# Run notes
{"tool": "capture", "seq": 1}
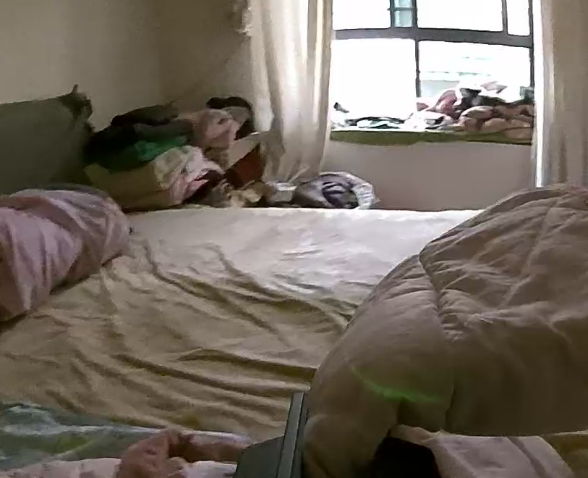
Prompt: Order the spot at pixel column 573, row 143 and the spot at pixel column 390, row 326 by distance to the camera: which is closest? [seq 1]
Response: The spot at pixel column 390, row 326

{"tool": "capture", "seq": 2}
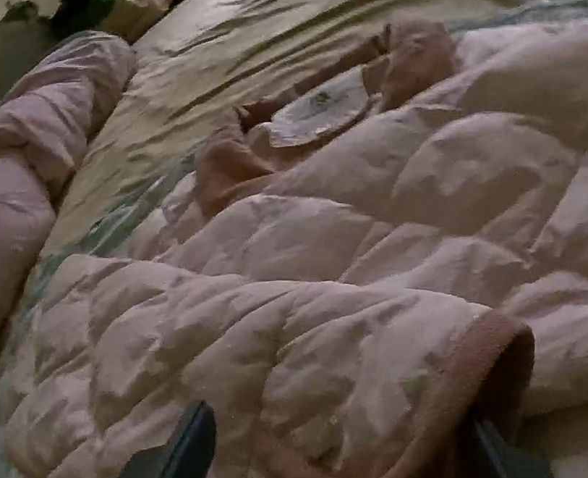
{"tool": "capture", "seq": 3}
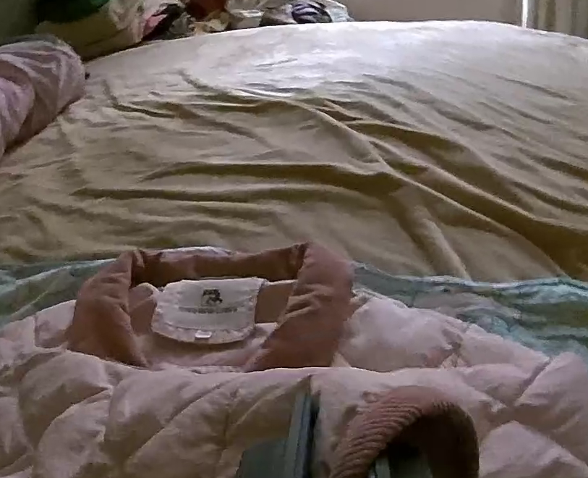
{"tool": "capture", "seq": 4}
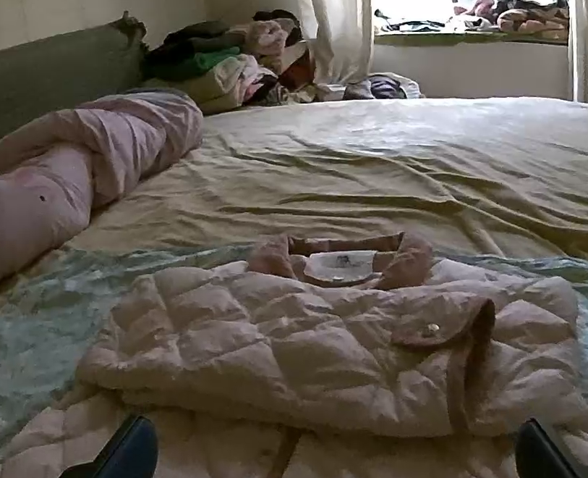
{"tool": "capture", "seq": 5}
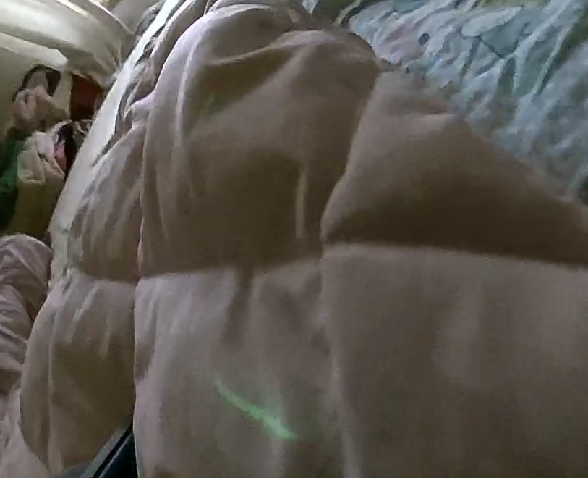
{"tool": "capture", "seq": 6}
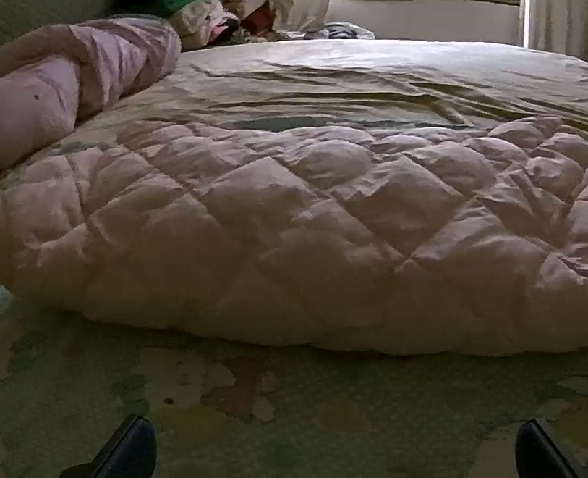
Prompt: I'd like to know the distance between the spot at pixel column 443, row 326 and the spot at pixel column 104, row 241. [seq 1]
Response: 120.7 centimeters

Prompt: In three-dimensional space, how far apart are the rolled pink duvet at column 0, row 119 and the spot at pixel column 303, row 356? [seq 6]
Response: 88.5 centimeters

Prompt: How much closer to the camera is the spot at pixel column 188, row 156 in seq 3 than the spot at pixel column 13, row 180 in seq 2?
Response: 14.8 centimeters

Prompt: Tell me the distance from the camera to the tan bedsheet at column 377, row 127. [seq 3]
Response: 61.4 centimeters

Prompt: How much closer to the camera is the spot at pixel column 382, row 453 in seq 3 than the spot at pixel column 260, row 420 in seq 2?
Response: 6.7 centimeters

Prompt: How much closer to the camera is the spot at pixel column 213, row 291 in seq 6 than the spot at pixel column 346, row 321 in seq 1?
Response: 47.5 centimeters

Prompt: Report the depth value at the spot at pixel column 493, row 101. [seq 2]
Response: 19.8 centimeters

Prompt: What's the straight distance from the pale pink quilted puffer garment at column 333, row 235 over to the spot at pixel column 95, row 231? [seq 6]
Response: 17.9 centimeters

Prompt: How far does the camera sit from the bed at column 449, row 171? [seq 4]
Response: 86.1 centimeters

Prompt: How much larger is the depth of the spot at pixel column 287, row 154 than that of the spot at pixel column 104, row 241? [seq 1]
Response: 134.0 centimeters

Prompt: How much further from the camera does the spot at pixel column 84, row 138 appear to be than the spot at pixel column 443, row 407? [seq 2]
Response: 87.1 centimeters

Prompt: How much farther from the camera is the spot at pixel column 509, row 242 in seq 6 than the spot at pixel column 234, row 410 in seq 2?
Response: 9.5 centimeters

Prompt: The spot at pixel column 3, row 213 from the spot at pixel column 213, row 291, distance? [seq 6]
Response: 21.1 centimeters

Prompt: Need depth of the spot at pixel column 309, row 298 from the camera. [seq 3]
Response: 31.9 centimeters

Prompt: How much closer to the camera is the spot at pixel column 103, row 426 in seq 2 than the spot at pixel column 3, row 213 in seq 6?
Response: 12.3 centimeters

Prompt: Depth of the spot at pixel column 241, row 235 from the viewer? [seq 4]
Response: 77.2 centimeters

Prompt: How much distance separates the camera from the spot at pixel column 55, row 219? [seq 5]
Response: 149.6 centimeters

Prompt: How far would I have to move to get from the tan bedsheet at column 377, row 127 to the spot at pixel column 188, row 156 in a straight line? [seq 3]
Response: 27.6 centimeters

